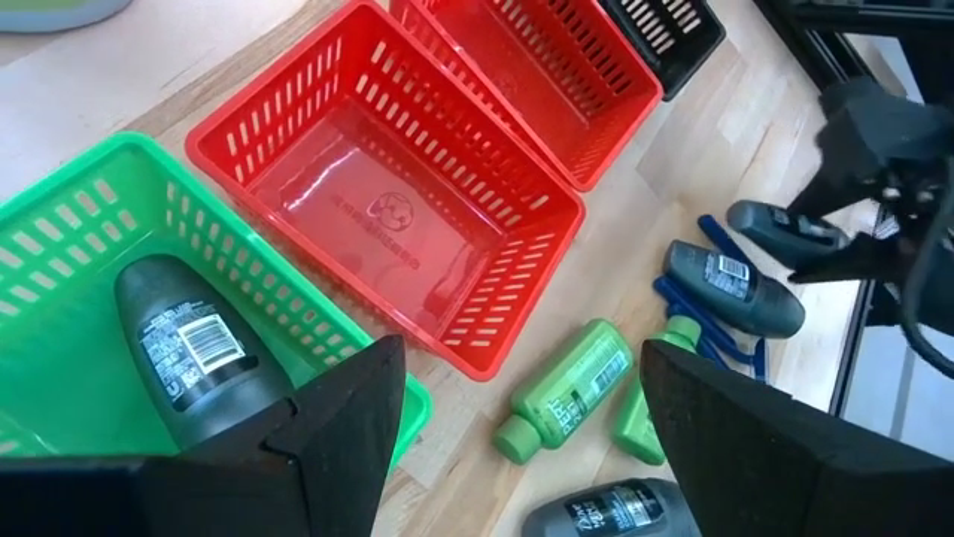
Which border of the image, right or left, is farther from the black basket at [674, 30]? left
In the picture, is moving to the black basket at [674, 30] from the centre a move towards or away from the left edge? away from
